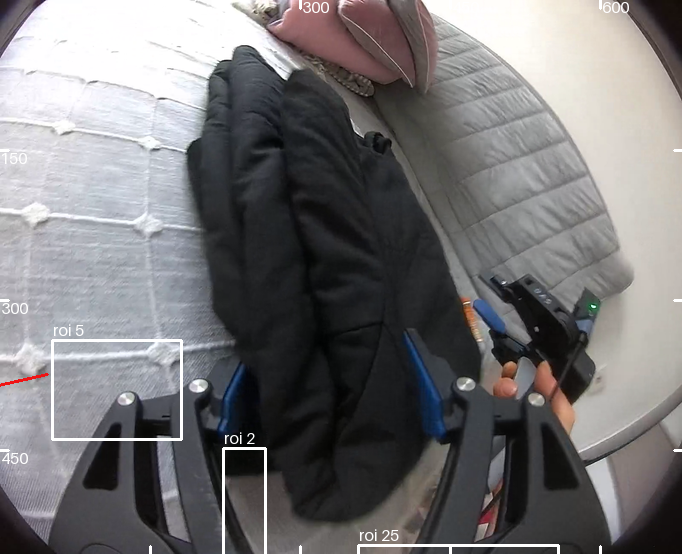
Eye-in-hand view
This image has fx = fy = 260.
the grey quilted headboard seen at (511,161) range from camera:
60.8 cm
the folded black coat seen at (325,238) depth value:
11.9 cm
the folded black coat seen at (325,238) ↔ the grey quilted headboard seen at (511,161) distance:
80.4 cm
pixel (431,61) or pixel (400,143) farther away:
pixel (400,143)
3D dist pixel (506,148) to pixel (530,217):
22.7 cm
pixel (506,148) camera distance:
60.9 cm
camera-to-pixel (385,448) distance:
10.3 cm
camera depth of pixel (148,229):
11.2 cm
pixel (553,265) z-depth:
55.9 cm
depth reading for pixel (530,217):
59.8 cm
